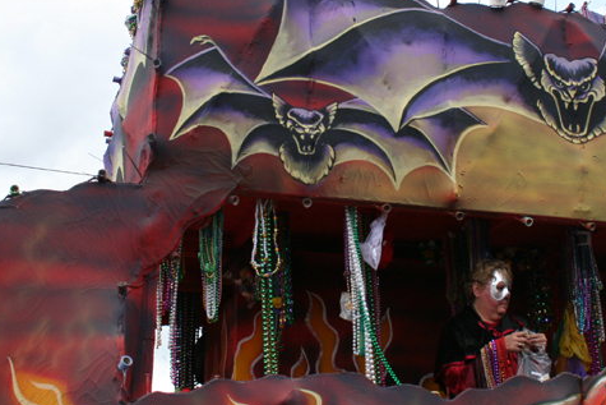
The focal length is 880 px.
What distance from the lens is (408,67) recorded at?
6346 millimetres

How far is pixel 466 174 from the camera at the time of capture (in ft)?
20.6

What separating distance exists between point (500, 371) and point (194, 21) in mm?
3244

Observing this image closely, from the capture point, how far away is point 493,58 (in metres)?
6.55

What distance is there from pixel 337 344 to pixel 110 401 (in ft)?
8.79

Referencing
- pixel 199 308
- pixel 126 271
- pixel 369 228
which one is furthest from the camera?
pixel 199 308

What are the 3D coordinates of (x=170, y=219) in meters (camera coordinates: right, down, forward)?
(-0.85, 0.10, 5.70)

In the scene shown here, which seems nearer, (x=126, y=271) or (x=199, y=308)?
(x=126, y=271)

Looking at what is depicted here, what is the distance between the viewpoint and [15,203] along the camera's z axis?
216 inches

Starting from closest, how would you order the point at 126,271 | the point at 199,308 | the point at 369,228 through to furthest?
1. the point at 126,271
2. the point at 369,228
3. the point at 199,308

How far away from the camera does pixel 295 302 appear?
7.46 metres

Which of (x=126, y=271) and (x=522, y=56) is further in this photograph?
(x=522, y=56)

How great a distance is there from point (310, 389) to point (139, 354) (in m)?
1.24

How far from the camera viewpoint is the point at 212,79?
5.96 meters

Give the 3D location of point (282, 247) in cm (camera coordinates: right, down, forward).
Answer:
(-15, 32, 644)

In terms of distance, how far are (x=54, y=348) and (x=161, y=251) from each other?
878 millimetres

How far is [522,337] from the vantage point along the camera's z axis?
5.99 m

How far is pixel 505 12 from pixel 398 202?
1.84 meters

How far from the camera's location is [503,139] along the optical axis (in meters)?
6.43

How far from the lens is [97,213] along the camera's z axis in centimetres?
558

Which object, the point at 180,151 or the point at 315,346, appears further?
the point at 315,346

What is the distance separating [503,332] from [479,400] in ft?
3.54

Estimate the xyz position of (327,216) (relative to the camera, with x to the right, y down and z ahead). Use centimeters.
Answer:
(19, 11, 669)
